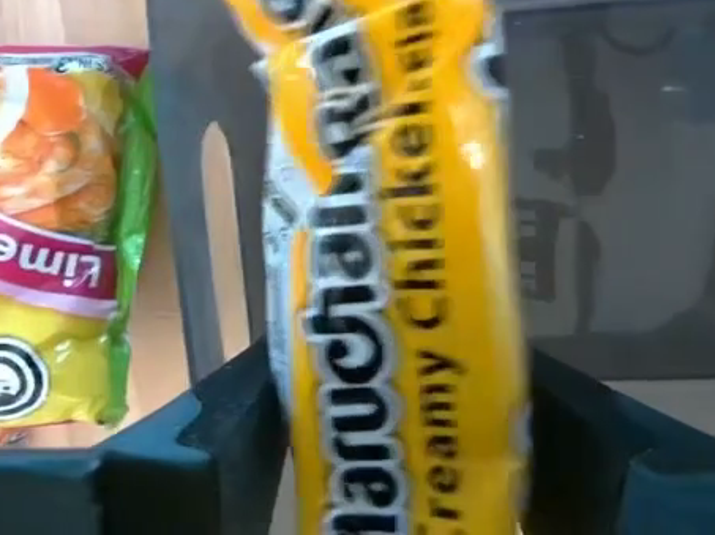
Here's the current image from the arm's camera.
Prompt: What is the Euclidean distance from the gripper fingertips to the yellow Maruchan noodle packet at column 396, row 329 in mm?
Response: 47

